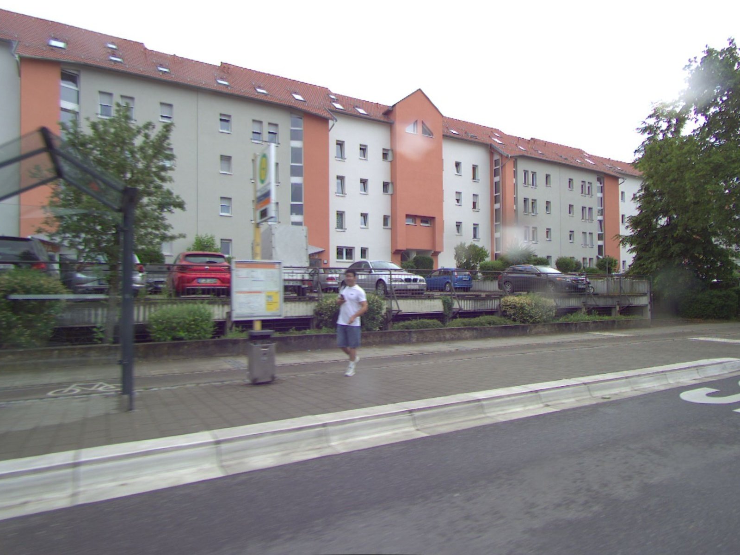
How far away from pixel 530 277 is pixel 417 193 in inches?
846

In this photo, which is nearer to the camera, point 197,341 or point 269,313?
point 269,313

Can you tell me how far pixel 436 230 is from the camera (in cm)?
3935

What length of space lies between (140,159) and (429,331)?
28.6 feet

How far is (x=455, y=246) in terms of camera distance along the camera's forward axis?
33.4 m

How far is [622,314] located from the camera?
62.0 ft

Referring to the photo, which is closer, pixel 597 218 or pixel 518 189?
pixel 518 189

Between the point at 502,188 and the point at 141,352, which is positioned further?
the point at 502,188

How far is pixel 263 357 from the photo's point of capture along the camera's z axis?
666cm

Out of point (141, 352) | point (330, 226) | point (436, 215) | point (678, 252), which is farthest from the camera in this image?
point (436, 215)

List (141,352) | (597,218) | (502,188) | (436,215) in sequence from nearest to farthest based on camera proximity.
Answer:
1. (141,352)
2. (436,215)
3. (502,188)
4. (597,218)

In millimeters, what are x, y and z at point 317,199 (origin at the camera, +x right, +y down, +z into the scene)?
(-3829, -5387, 32745)

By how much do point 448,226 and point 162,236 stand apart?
32.7 meters

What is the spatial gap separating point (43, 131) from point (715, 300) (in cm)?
2919

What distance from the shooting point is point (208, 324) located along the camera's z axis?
35.7ft

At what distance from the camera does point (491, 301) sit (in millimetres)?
17036

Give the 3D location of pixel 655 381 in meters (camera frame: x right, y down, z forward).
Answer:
(4.44, 1.56, 7.08)

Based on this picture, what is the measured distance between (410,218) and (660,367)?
31902 millimetres

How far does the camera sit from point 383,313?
565 inches

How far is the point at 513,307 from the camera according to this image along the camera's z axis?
16248 millimetres

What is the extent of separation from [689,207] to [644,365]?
19278 millimetres

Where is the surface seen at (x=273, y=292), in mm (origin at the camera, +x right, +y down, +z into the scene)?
(-1528, 228, 7167)

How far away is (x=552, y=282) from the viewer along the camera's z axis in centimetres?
2085
